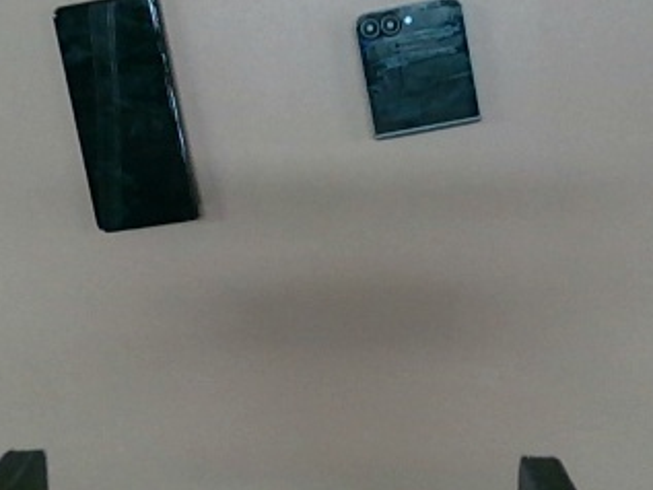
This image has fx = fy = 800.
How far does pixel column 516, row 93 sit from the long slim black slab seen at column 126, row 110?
Somewhere around 261 mm.
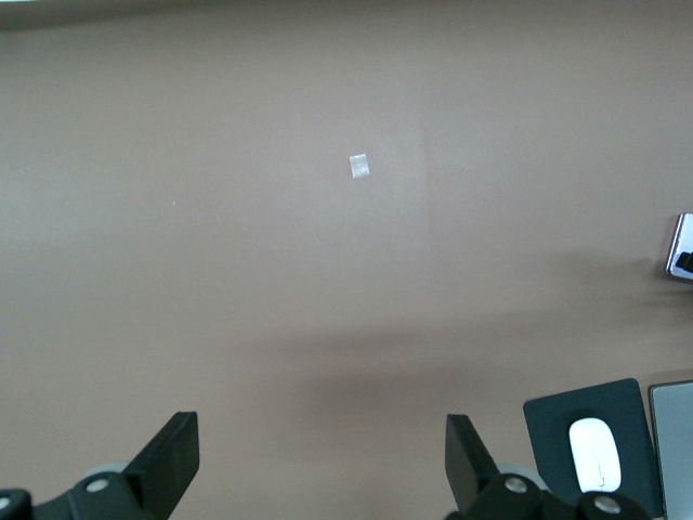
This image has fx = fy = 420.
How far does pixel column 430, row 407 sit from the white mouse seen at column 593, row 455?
Somewhere around 230 mm.
